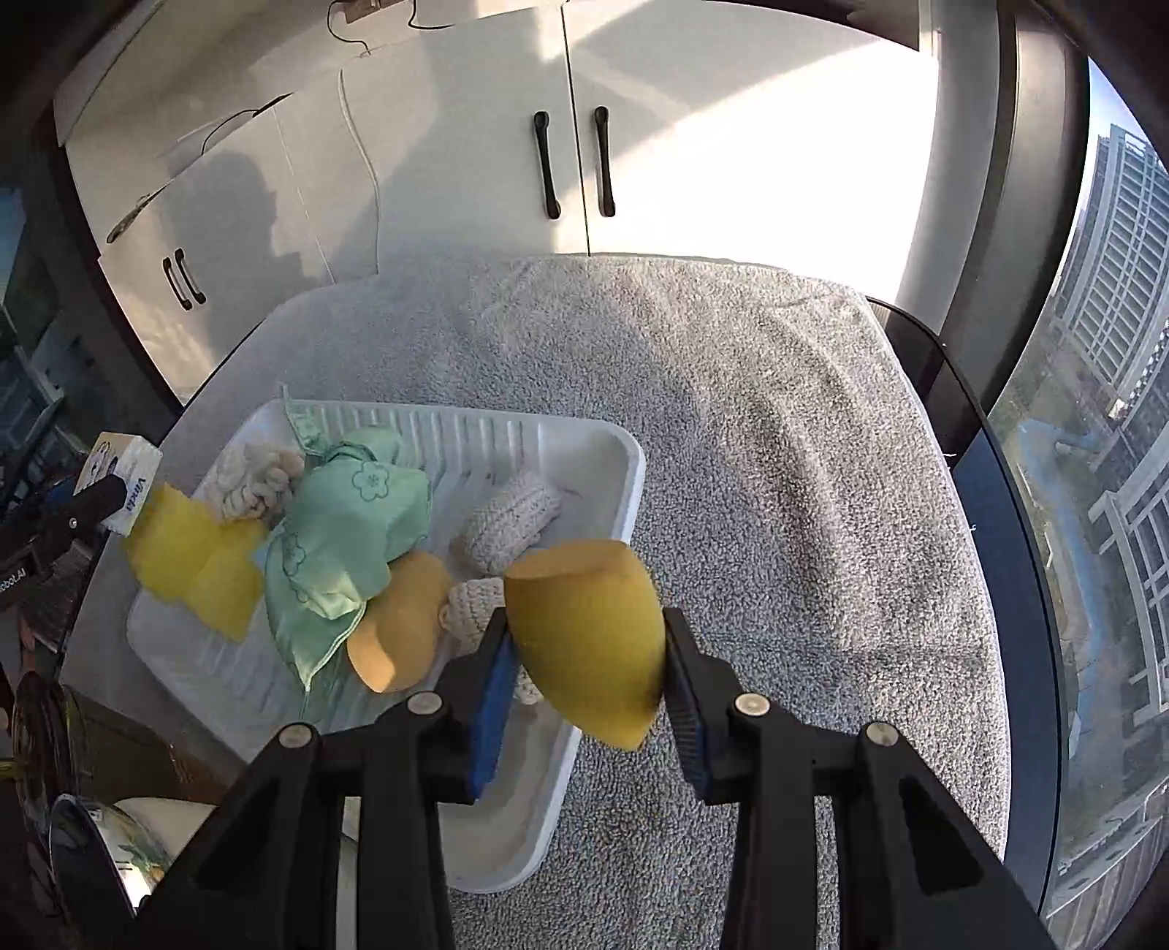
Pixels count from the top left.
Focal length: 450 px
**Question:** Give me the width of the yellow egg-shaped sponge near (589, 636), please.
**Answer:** 3.4 cm

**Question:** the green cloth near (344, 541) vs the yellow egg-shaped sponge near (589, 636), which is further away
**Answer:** the green cloth

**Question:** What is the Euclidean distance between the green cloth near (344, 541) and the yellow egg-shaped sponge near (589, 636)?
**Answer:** 8.8 cm

